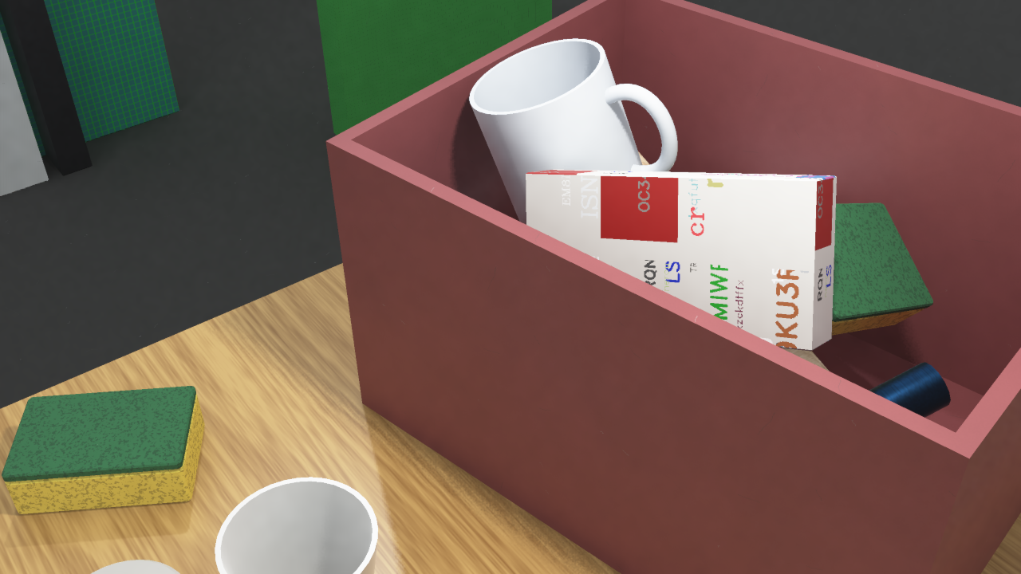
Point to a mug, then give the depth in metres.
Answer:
(565,120), 0.682 metres

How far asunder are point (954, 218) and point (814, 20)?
2.53 meters

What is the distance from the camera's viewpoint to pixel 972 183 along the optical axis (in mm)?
729

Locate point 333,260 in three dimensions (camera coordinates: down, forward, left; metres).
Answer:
(-0.055, 2.295, 0.362)

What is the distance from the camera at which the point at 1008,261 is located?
0.74 metres

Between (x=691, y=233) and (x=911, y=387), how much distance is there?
144mm

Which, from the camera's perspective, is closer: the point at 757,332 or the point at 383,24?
the point at 757,332

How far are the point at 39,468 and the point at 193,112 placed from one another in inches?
86.18

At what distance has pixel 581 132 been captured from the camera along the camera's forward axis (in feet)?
2.26

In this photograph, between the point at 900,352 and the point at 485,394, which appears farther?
the point at 900,352

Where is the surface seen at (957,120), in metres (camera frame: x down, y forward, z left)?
(-0.106, 0.714, -0.284)

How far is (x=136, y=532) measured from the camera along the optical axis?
0.72m

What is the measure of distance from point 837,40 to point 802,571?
2.68 m

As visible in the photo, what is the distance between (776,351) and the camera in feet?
1.71

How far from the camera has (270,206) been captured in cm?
245.2

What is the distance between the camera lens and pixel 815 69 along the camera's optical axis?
76.5 cm

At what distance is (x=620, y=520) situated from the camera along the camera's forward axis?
0.67m

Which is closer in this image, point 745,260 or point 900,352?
point 745,260
